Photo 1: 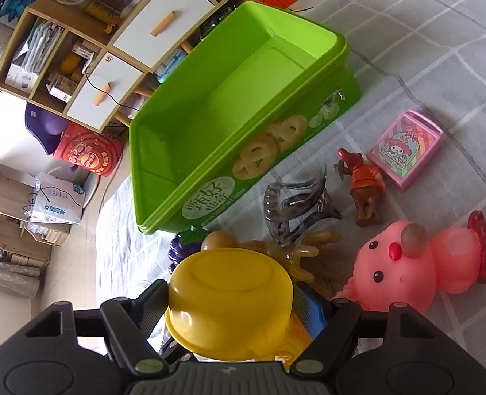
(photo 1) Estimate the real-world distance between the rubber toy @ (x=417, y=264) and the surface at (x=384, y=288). 21 millimetres
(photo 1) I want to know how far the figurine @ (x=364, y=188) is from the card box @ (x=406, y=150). 44 millimetres
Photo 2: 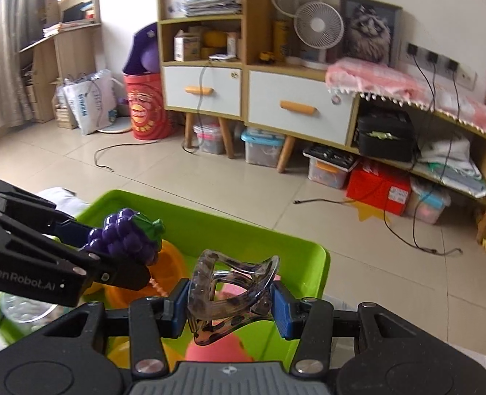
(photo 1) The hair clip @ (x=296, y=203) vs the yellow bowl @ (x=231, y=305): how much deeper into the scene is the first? 67 millimetres
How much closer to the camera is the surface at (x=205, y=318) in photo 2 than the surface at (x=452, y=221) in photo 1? 22 millimetres
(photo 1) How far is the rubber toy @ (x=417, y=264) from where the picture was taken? 112 millimetres
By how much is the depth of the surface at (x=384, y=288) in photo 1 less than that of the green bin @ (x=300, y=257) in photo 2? 122 millimetres
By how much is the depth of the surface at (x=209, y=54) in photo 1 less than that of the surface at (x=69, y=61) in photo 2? 1023 millimetres
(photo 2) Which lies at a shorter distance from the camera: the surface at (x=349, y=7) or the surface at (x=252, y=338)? The surface at (x=252, y=338)
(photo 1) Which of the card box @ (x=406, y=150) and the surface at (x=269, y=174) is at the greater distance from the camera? The surface at (x=269, y=174)
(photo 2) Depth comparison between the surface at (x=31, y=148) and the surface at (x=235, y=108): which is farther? The surface at (x=31, y=148)
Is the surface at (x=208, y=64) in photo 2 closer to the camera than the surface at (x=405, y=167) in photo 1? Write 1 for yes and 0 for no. 0
